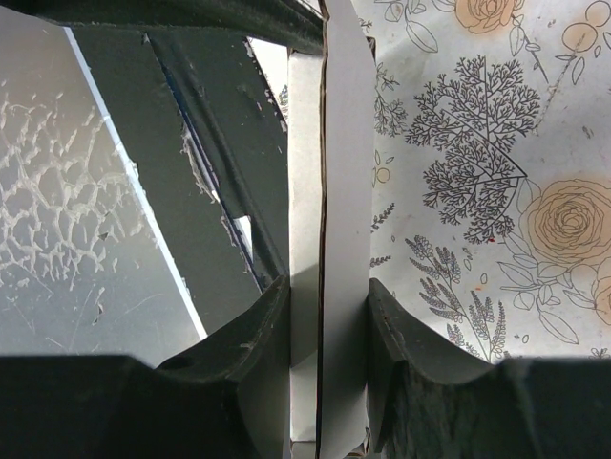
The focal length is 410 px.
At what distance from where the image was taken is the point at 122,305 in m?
0.326

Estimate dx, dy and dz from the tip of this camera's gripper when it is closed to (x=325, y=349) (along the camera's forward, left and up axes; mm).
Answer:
(-33, 3, -14)

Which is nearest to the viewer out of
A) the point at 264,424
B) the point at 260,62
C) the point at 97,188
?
the point at 264,424

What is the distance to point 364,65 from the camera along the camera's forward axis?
0.114 meters

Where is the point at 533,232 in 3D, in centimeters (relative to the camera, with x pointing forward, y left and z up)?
(18.3, -10.5, -0.2)

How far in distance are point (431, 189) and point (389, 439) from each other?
0.148 metres

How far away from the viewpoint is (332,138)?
4.36 inches

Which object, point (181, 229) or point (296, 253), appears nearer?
point (296, 253)

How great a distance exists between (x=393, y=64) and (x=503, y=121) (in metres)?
0.060

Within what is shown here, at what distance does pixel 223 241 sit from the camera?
26.6 centimetres

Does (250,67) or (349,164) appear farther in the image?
(250,67)

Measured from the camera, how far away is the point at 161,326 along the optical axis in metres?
0.309

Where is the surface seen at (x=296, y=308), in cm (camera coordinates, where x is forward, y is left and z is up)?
(12.7, 0.3, -2.4)

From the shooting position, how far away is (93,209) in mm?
324

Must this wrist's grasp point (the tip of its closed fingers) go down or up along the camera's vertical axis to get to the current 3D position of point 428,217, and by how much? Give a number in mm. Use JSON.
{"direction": "up", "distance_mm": 26}

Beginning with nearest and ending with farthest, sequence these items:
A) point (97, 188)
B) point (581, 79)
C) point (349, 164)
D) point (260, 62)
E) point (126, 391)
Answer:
point (126, 391) < point (349, 164) < point (581, 79) < point (260, 62) < point (97, 188)

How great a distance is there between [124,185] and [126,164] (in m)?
0.016

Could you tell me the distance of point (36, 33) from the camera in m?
0.325

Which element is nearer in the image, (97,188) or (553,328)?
(553,328)

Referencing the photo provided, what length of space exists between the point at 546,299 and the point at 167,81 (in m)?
0.252

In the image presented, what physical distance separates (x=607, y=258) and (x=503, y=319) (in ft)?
0.174

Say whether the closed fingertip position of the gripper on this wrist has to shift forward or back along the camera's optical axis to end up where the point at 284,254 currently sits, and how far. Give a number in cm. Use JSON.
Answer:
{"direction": "forward", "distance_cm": 10.1}

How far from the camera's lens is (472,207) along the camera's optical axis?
0.195m

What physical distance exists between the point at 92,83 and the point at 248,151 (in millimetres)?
140

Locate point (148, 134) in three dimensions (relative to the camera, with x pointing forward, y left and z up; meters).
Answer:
(0.284, 0.105, 0.064)

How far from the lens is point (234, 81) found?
0.249 meters

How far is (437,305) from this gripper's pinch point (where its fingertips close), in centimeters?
8.8
